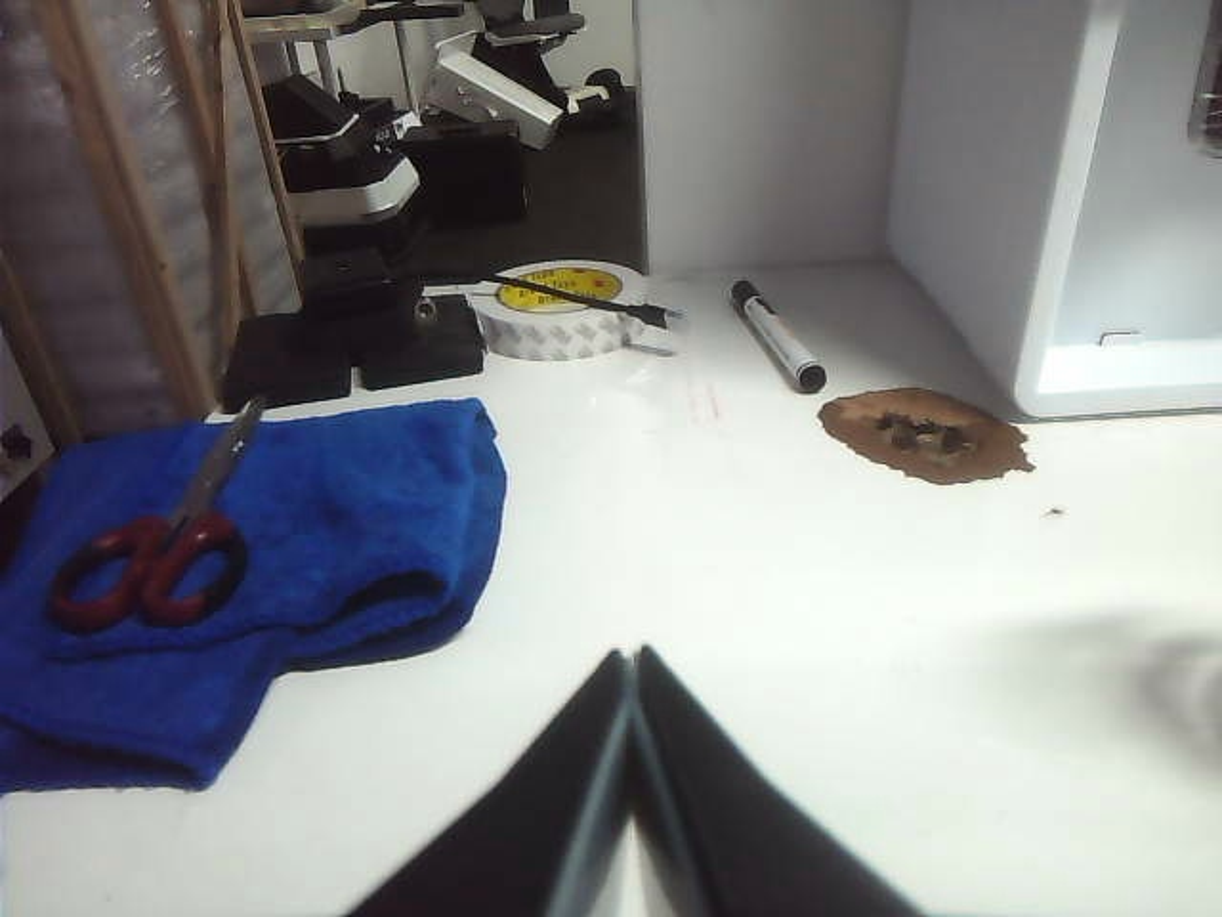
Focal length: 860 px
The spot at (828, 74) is one hundred twenty-six millimetres above the table.
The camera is two hundred thirty-six millimetres above the table.
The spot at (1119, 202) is ninety-eight millimetres above the table.
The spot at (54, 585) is thirty-one millimetres above the table.
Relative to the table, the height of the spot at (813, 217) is twenty-eight millimetres.
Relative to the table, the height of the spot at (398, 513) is thirty-eight millimetres.
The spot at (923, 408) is zero millimetres above the table.
